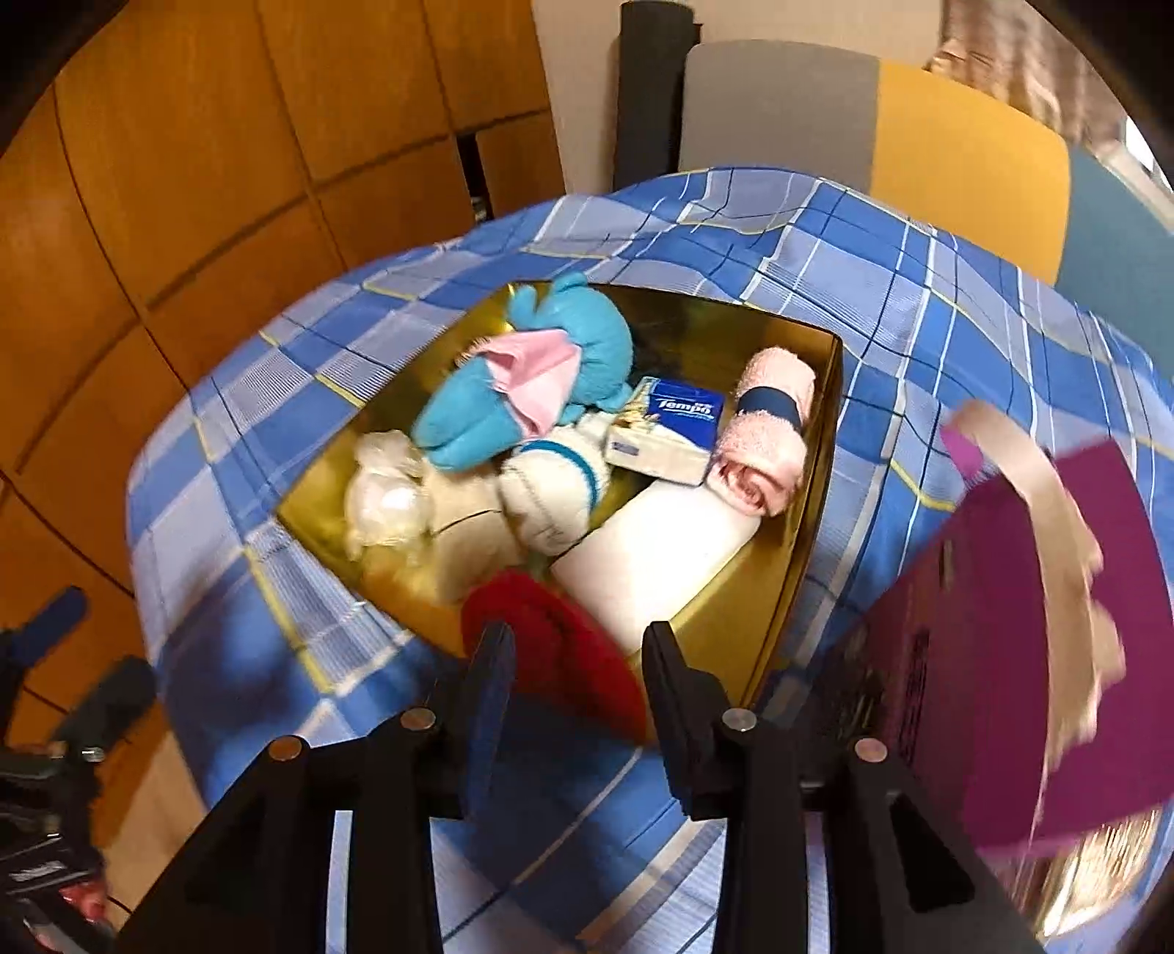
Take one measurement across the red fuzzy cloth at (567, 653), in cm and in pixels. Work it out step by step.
Physical span ≈ 3.8 cm
Edges: (538, 695), (592, 618)
Span in pixels = √((592 - 538)² + (695 - 618)²) = 94 px
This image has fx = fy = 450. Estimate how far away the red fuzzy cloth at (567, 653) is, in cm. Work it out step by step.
Distance from the camera = focal length · physical span / span in pixels = 450 · 3.8 / 94 = 18.2 cm
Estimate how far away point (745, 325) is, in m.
0.284
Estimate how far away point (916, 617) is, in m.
0.109
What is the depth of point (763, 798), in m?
0.061
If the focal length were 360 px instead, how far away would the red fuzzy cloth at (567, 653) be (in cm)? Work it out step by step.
Distance from the camera = focal length · physical span / span in pixels = 360 · 3.8 / 94 = 14.6 cm
